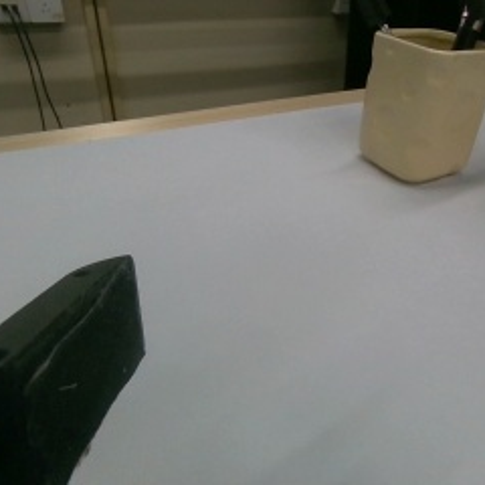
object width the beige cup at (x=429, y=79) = 99 mm
